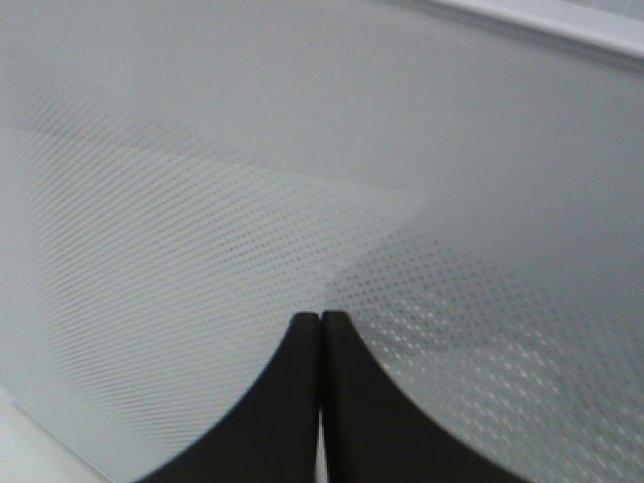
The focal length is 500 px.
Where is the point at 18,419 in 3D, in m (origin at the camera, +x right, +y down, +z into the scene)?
(-0.166, 0.110, 0.275)

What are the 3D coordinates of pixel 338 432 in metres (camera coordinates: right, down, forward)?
(0.003, 0.031, 0.072)

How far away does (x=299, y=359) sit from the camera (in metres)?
0.093

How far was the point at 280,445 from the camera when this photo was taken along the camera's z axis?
0.066 meters

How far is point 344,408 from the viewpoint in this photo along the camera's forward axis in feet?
0.252

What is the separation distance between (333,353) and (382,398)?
17mm

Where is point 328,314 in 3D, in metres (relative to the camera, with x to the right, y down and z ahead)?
(0.002, 0.022, 0.114)

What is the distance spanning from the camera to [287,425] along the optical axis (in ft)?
0.236

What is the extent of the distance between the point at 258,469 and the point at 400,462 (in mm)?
17

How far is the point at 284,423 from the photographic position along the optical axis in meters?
0.072

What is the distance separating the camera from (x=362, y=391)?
82mm

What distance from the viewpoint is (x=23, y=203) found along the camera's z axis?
7.61 inches

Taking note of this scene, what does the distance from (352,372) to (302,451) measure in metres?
0.025

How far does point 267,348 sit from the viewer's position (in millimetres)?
161

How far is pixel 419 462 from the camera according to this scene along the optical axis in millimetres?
62
